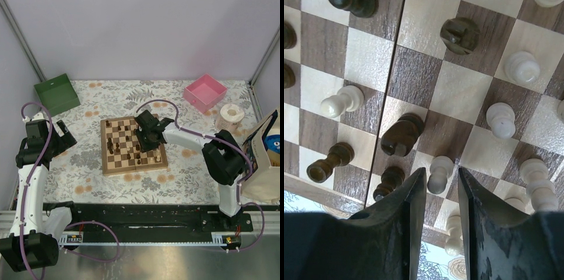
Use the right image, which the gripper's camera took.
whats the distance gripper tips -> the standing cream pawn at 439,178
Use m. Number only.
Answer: 0.011
